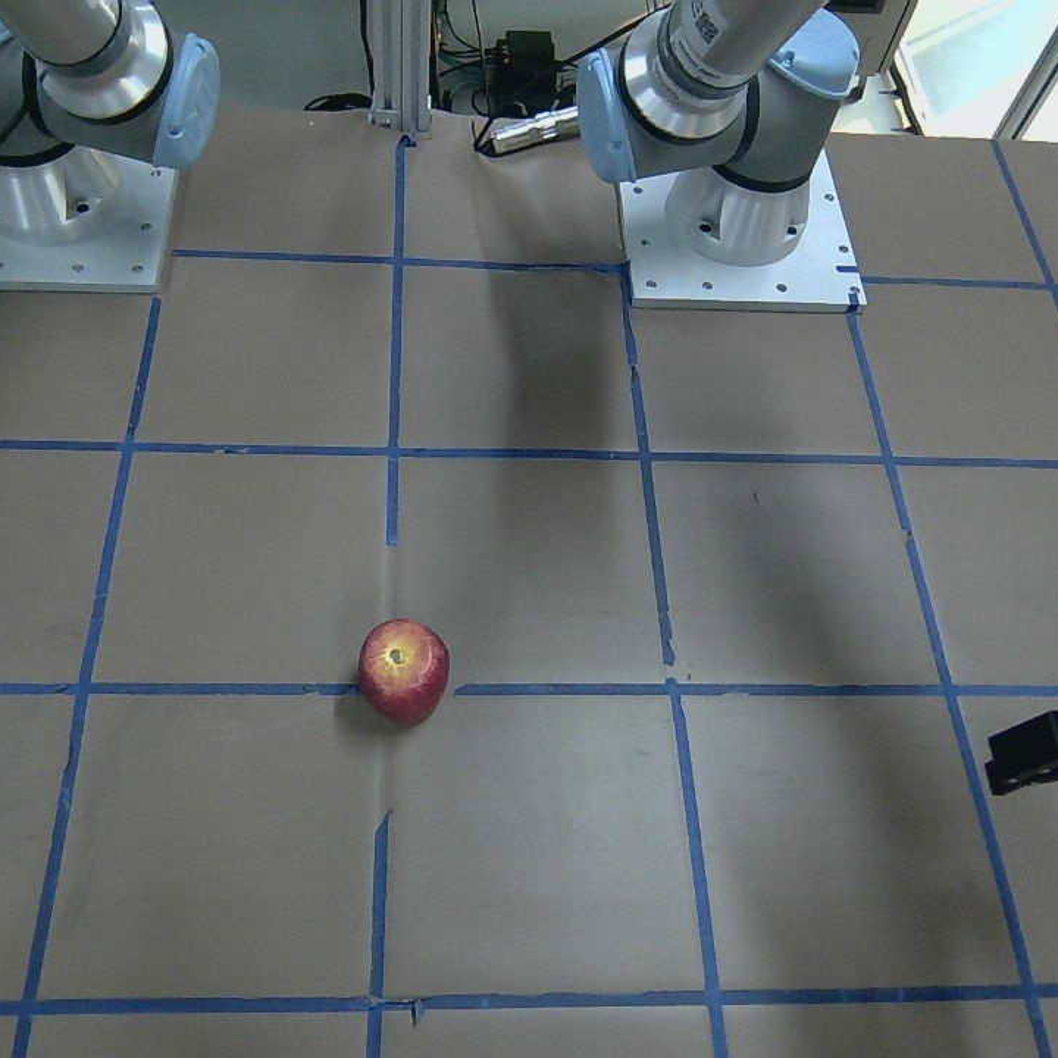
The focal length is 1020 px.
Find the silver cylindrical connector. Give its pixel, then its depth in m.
(554, 124), 1.174 m
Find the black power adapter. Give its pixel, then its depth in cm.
(523, 68), 222.0 cm
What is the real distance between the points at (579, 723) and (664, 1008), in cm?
22.0
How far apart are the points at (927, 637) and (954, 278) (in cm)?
44.8
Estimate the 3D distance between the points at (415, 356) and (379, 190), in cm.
23.8
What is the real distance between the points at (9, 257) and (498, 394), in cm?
52.2
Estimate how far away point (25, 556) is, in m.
0.900
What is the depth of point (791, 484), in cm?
97.9
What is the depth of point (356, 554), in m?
0.914
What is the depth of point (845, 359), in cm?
105.0
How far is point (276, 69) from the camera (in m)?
2.286
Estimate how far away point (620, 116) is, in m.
0.901
